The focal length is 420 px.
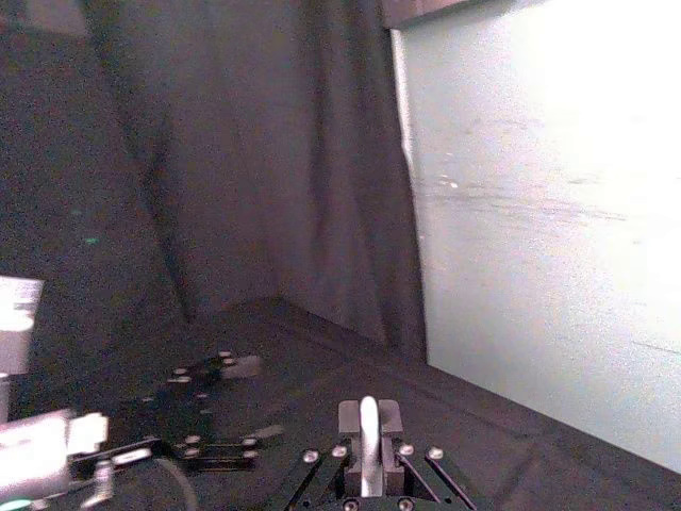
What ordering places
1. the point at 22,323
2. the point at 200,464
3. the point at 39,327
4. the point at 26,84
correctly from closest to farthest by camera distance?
1. the point at 22,323
2. the point at 200,464
3. the point at 26,84
4. the point at 39,327

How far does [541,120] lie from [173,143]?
59.8 centimetres

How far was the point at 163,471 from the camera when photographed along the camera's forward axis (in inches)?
17.41

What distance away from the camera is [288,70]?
2.483ft

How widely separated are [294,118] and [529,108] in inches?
15.98

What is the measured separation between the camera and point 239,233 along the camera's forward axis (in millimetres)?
815

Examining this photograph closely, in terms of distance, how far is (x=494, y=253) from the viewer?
780 millimetres

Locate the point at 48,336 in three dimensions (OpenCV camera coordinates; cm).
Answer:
(-46.8, 13.0, 66.7)

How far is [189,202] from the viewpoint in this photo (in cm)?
75.2

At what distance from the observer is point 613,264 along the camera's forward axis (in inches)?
24.80

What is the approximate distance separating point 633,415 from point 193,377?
0.695 m

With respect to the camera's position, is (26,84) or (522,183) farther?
(522,183)

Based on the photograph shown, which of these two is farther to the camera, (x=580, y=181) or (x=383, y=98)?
(x=383, y=98)

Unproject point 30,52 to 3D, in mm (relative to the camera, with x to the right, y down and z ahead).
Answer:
(-427, -281, 574)

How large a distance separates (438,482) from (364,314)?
0.827 meters

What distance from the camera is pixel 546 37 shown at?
1.992 feet

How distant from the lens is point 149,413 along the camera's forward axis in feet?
1.102

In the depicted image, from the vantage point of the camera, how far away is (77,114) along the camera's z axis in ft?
2.022

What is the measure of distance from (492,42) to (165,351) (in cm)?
73.7

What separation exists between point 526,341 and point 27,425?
75.3 cm

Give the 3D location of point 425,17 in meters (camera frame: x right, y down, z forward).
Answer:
(0.147, -0.413, 0.720)

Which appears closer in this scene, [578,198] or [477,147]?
[578,198]

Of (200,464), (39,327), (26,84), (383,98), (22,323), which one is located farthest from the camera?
(383,98)
